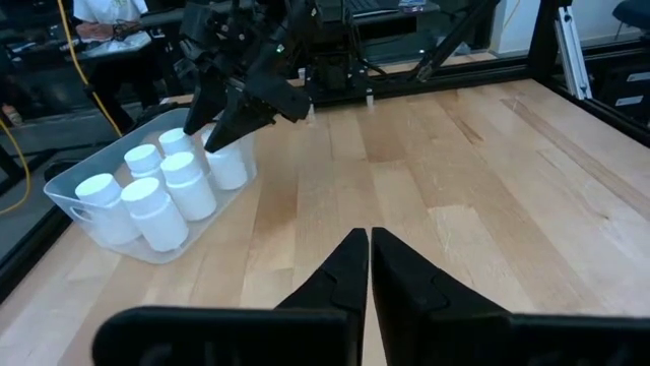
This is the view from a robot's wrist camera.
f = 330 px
- With x increasing rightward, is the step dx from the white cap at [143, 158] to the image centre positive?
a) yes b) no
- a
- Is the white cap at [143, 158]'s pixel x-coordinate less than half the image width?
a) yes b) no
- a
